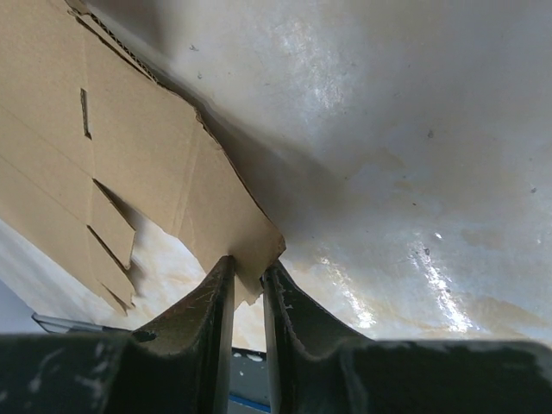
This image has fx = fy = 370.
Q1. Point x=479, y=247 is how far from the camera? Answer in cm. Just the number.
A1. 11

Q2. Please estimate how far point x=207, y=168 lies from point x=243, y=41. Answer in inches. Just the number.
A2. 2

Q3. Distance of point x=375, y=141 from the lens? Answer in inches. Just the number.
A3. 4

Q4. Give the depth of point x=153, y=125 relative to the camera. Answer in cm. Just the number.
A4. 14

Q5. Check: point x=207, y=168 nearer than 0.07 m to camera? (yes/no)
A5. No.

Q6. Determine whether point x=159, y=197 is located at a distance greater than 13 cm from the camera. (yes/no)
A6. Yes.

